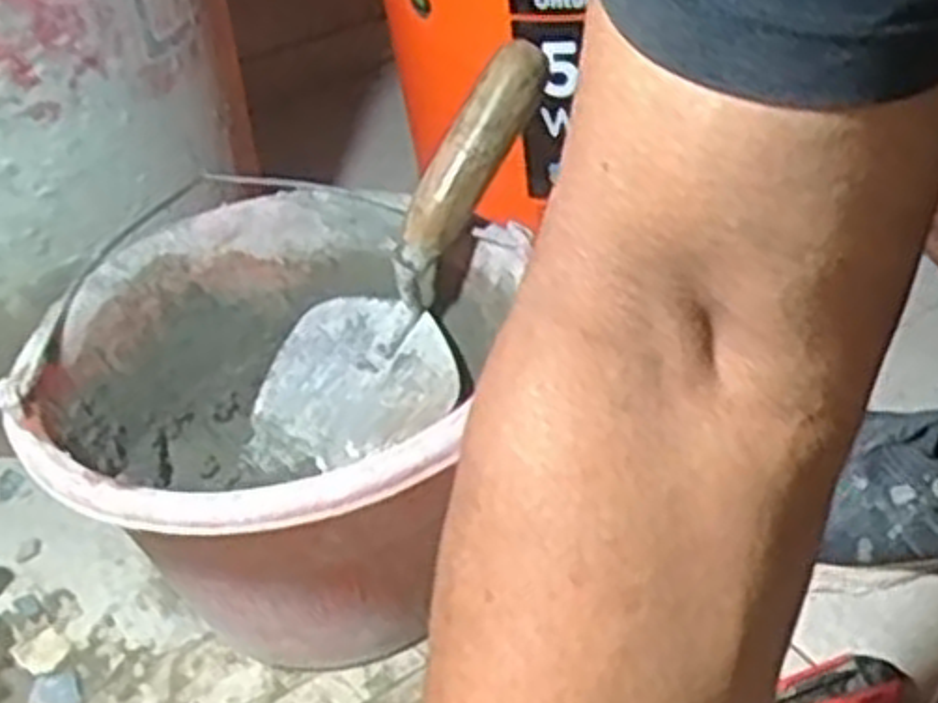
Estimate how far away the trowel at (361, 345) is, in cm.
61.8
